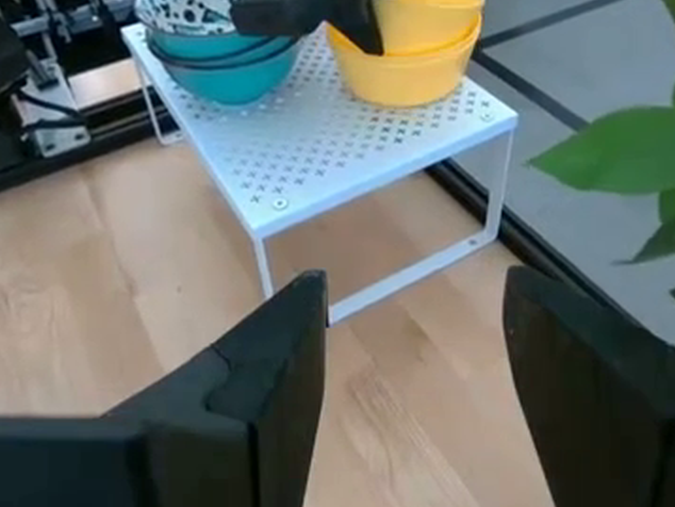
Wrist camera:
Q: Please estimate how far the white perforated rack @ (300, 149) lies ahead of the gripper tips along its pointing axis.
A: about 0.322 m
Q: Tell me how far into the scene the yellow bowl @ (389, 80) sits, measured from the camera.
A: about 0.428 m
Q: Tell me the sideways distance I'd have to cover to line up with the white perforated rack.
A: left by 0.048 m
